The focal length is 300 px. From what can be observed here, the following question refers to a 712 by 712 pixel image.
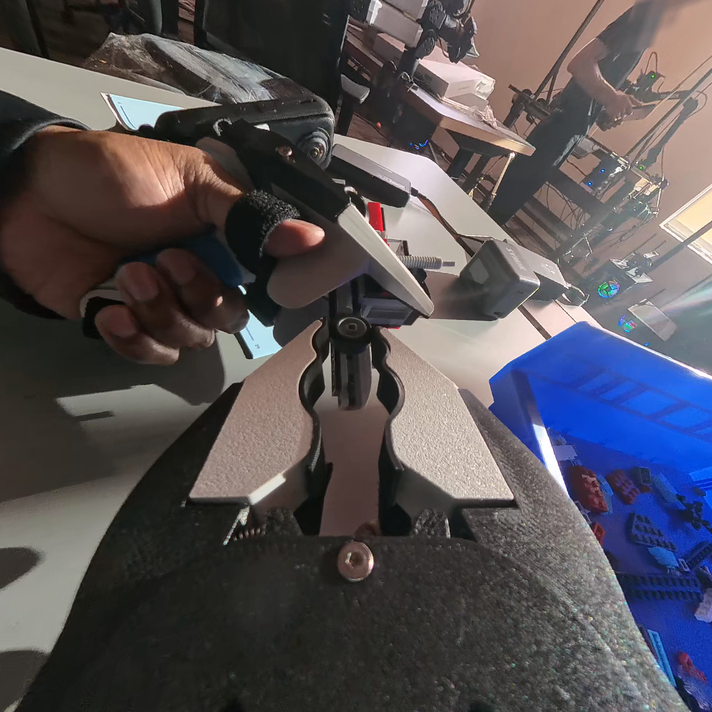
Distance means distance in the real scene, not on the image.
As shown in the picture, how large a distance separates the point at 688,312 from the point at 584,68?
200.8cm

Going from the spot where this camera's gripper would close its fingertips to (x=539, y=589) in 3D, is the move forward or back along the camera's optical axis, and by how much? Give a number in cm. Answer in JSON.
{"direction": "back", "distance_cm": 10.5}

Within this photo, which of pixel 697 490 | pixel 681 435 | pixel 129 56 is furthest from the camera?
pixel 129 56

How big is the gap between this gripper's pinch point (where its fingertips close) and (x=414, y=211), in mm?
379

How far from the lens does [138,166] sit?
4.76 inches

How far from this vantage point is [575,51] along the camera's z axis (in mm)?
2565

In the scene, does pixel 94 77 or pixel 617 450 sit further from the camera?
pixel 94 77

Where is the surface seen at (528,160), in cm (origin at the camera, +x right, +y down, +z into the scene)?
(94.9, -107.5, 163.8)

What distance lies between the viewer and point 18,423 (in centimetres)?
13.9

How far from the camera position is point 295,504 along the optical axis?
0.073 meters

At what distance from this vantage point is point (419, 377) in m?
0.100

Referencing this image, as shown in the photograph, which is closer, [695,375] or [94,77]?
[695,375]

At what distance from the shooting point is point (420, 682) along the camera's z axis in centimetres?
3.9

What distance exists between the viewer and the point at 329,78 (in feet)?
3.406

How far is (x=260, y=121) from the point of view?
0.607ft

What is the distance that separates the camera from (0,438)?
134mm

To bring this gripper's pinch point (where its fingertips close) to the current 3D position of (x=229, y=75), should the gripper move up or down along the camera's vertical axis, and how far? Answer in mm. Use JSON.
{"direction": "up", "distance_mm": 694}

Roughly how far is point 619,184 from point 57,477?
120.90 inches

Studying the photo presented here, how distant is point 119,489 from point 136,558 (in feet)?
0.374

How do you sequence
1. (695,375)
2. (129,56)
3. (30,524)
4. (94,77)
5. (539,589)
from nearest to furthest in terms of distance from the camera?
(539,589) < (30,524) < (695,375) < (94,77) < (129,56)

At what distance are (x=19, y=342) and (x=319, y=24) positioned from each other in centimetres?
133.4

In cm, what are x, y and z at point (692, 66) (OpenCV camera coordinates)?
(248.1, -213.3, 220.5)

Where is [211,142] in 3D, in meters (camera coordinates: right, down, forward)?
(-0.074, -0.110, 0.154)

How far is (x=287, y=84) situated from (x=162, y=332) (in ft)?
3.616

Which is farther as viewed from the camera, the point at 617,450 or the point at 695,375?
the point at 617,450

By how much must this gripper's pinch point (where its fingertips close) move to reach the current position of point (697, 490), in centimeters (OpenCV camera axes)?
(35.4, 15.4, 15.5)

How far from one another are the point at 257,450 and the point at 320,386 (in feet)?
0.133
